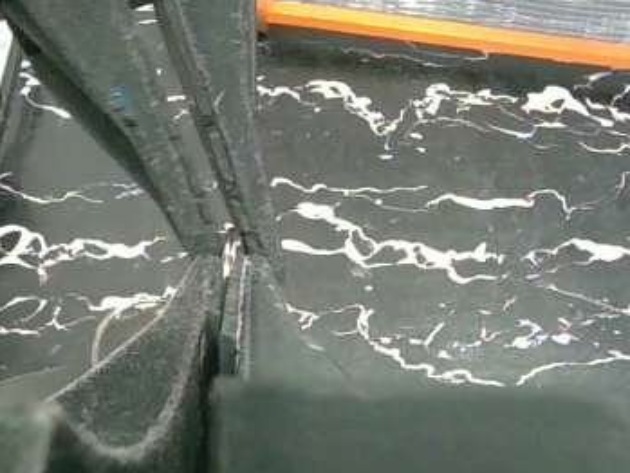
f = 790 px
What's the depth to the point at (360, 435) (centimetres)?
Around 3.3 cm.
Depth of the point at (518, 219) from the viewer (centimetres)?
46.2 cm or so.
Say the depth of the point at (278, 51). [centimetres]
Approximately 53.6 cm.
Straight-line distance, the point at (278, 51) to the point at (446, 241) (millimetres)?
About 187 mm.
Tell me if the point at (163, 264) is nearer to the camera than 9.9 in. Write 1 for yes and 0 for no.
0
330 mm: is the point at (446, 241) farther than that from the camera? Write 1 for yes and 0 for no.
1
